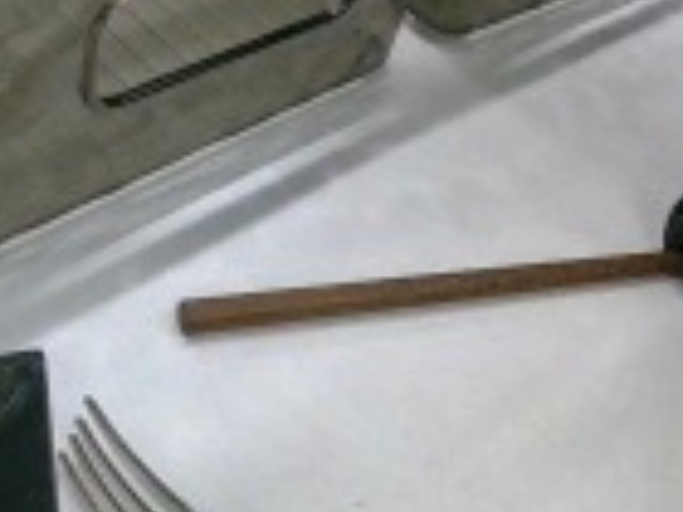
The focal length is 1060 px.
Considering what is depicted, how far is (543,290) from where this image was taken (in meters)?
0.270

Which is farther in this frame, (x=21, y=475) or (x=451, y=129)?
(x=451, y=129)

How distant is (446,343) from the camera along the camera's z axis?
0.249 meters

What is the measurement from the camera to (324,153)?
0.926 ft

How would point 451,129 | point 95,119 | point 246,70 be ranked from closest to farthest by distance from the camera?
1. point 95,119
2. point 246,70
3. point 451,129

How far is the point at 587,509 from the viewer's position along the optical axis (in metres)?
0.228

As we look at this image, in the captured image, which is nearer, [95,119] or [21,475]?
[21,475]

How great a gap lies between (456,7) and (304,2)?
0.045 meters

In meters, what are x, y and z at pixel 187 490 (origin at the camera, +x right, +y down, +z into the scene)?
(-0.030, 0.046, 0.206)

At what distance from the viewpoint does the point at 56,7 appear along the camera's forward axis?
0.632ft

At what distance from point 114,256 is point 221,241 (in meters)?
0.026

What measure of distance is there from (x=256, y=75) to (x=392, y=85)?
0.060 meters

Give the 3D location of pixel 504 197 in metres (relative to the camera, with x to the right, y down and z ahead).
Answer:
(0.045, -0.016, 0.290)

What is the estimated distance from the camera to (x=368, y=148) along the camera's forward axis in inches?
11.33

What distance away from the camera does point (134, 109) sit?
233 millimetres

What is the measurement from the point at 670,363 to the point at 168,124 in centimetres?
13.7

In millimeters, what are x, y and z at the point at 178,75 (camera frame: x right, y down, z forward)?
(-36, -40, 238)

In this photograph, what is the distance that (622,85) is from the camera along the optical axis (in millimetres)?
343

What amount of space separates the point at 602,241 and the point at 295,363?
0.336 ft

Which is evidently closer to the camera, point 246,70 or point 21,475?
point 21,475

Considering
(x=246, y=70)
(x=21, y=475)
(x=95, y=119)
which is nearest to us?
(x=21, y=475)

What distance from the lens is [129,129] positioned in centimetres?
23.6
